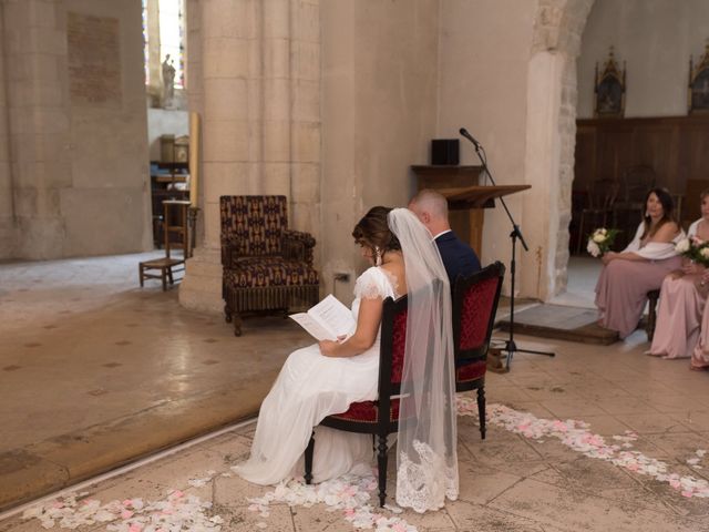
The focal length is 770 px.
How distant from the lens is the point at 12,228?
1084cm

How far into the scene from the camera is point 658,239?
6156 millimetres

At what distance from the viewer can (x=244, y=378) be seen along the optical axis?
498cm

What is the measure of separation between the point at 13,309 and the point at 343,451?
475 centimetres

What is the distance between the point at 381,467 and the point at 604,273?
382 cm

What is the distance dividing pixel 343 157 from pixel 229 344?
222 cm

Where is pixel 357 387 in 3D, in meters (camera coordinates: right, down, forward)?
(0.01, 0.51, 3.22)

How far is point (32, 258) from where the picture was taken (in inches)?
421

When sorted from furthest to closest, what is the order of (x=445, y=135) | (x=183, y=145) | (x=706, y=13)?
(x=183, y=145), (x=706, y=13), (x=445, y=135)

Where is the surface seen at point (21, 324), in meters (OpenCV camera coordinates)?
(-2.80, 0.49, 6.49)

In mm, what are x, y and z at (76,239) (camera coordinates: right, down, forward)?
(-3979, -373, 11047)

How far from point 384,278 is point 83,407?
215 centimetres

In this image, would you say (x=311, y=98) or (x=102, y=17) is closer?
(x=311, y=98)

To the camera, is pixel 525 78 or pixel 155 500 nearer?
pixel 155 500

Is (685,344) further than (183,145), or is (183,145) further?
(183,145)

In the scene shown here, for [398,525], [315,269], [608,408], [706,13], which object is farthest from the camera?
[706,13]

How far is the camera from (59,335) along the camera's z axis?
611cm

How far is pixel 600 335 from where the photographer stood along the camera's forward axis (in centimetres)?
607

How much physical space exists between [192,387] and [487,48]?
4.79 metres

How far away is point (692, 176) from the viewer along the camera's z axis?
11297mm

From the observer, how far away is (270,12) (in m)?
6.83

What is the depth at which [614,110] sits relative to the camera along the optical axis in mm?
11820

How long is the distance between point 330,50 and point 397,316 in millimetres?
4620
